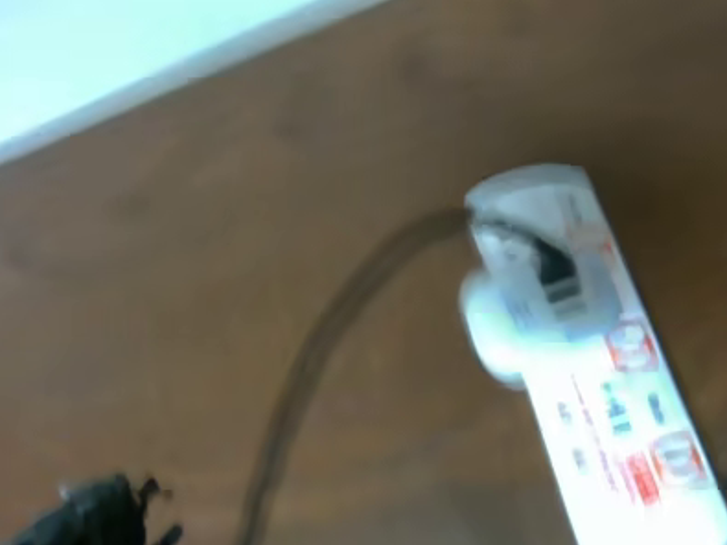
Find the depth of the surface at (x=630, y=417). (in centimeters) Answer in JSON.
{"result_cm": 26.3}
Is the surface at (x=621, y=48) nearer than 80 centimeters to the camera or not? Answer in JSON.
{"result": true}
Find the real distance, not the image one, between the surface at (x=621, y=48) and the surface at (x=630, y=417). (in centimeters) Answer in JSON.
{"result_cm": 23.3}
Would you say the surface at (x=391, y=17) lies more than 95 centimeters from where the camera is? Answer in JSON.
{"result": false}
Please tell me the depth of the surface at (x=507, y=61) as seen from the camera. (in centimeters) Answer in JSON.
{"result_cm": 39.1}
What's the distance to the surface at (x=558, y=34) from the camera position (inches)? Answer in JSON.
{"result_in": 15.1}
